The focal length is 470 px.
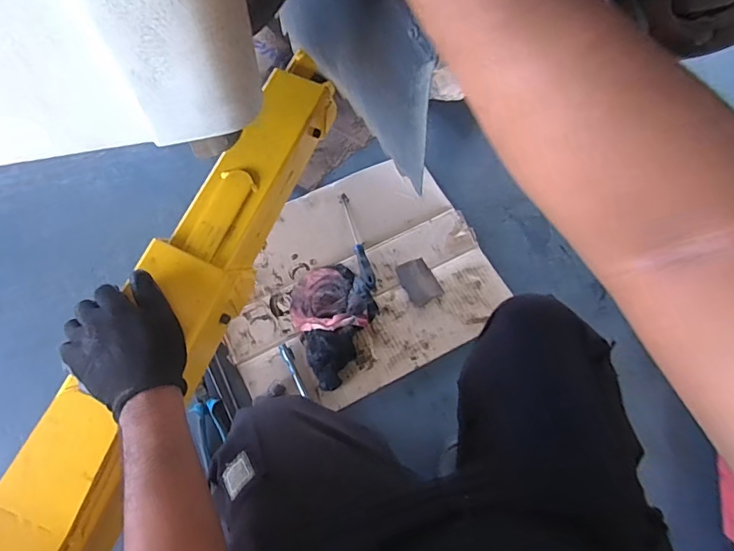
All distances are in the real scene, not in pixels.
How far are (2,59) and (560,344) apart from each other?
0.61 meters

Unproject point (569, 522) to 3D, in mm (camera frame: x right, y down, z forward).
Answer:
(241, 297, 565)

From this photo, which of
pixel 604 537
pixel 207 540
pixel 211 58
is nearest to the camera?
pixel 211 58

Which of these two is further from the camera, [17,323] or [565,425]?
[17,323]

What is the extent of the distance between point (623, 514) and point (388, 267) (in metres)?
0.59

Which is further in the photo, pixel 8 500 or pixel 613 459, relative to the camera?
pixel 613 459

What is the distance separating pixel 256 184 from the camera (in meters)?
0.56

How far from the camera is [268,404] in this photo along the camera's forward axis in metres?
0.64

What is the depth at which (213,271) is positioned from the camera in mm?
508

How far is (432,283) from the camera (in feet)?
3.25

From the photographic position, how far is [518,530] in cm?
57.1

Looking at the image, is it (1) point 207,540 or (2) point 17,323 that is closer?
(1) point 207,540

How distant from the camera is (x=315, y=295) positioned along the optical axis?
0.94m

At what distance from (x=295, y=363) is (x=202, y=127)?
614 millimetres

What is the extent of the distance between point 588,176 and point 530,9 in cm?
8.2

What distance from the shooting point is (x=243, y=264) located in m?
0.56

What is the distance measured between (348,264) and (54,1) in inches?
30.20

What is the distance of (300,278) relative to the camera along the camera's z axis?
963 millimetres

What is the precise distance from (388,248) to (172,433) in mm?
687

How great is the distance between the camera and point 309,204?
101.9 cm

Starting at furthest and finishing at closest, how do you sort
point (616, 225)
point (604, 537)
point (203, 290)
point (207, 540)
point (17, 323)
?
1. point (17, 323)
2. point (604, 537)
3. point (203, 290)
4. point (207, 540)
5. point (616, 225)

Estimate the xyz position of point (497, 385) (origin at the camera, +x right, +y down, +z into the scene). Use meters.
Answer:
(0.168, 0.144, 0.616)

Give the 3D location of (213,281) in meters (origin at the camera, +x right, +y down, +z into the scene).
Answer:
(-0.170, 0.008, 0.505)
